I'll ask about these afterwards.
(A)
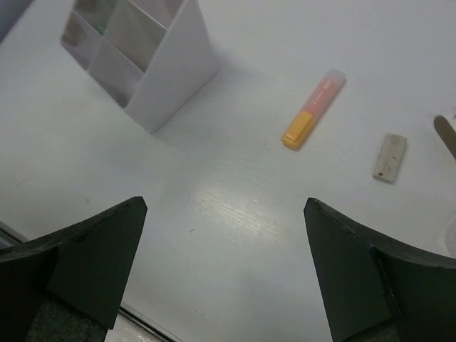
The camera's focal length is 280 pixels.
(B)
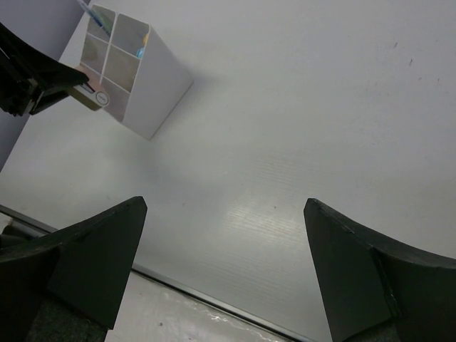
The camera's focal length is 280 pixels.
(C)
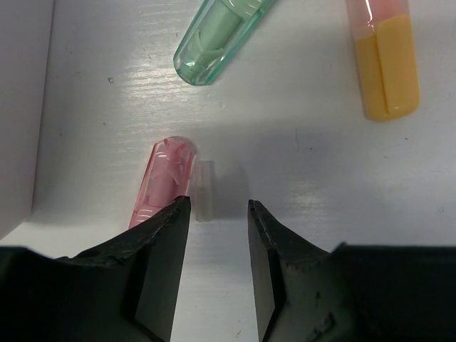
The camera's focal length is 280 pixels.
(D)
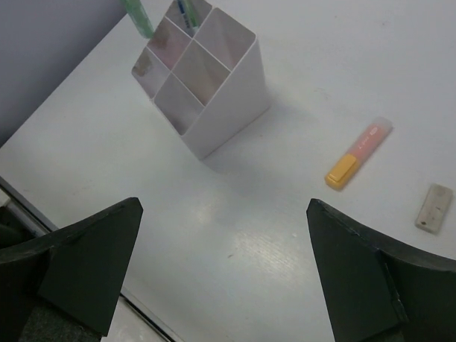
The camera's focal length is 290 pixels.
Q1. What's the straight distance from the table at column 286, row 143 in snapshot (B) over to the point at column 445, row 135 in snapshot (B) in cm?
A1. 19.0

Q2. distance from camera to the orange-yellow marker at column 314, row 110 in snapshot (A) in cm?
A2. 33.9

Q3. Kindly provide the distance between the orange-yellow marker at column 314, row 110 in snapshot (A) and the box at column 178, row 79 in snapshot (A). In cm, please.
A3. 17.5

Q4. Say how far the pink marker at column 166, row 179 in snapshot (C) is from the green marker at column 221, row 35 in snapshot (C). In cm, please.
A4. 7.6

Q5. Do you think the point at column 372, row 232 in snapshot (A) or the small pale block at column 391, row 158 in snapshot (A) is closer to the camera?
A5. point at column 372, row 232 in snapshot (A)

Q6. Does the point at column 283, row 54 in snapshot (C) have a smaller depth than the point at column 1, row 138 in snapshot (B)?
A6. yes

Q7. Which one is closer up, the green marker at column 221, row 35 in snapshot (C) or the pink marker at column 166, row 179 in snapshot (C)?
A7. green marker

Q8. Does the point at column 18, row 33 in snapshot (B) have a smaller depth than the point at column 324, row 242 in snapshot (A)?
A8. no

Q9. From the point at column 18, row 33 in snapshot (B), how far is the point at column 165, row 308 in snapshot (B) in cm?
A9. 77.6

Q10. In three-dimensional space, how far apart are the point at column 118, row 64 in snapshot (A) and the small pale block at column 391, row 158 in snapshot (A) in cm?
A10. 36.4

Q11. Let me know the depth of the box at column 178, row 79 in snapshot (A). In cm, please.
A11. 35.7

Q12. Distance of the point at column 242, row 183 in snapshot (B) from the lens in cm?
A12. 40.9

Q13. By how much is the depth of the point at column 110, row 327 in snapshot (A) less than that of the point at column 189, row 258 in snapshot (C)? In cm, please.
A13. 6.3

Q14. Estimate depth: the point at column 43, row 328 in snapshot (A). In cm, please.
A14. 7.4

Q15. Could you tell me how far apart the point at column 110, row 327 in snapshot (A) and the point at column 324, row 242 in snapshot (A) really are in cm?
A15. 9.3

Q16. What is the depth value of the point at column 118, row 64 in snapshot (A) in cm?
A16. 38.2

